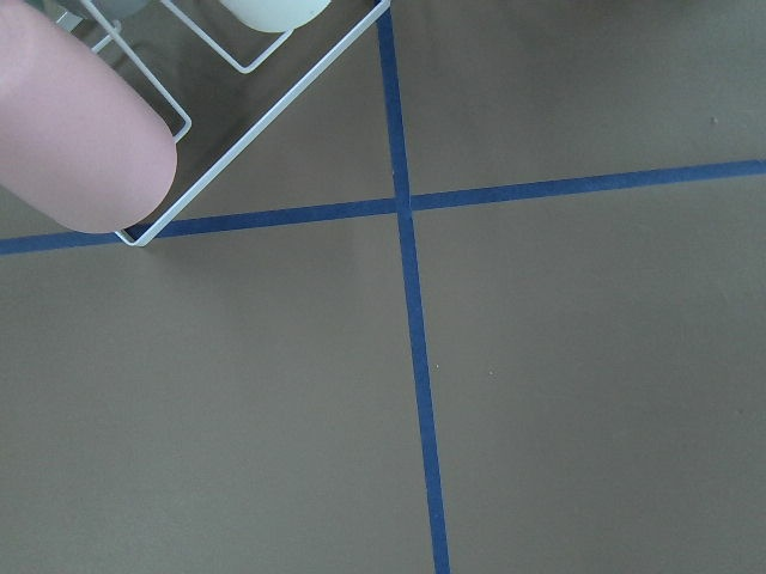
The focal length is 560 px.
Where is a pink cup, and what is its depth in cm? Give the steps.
Position in the image: (72, 118)
Opposite edges: (14, 193), (106, 65)
Size in the image = √((106 - 14)² + (193 - 65)²) = 158 px
Physical size ≈ 6.9 cm
Distance from the camera = focal length × physical size / size in the image = 560 × 6.9 / 158 = 24.5 cm
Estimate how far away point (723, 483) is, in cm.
36.9
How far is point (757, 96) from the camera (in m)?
0.360
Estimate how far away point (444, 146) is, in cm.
35.8
